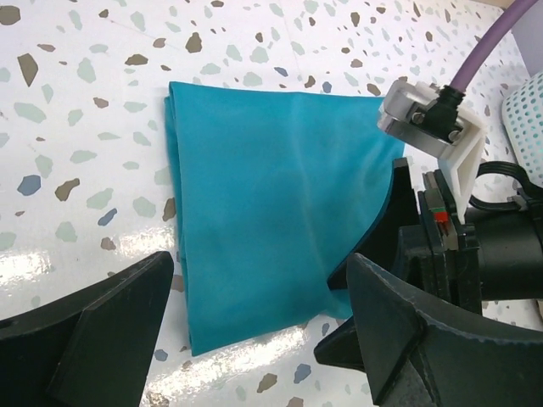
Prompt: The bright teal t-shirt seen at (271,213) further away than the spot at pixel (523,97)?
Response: No

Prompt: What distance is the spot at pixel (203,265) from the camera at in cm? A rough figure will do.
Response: 25 cm

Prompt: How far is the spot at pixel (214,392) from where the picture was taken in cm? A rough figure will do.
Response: 24 cm

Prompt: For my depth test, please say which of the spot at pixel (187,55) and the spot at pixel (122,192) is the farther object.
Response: The spot at pixel (187,55)

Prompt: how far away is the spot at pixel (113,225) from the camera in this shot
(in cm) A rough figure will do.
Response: 24 cm

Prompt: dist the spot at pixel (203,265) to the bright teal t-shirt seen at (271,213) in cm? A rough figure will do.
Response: 7 cm

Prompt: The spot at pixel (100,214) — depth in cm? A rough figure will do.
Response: 24 cm

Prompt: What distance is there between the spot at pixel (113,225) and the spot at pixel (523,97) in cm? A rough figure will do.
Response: 56 cm

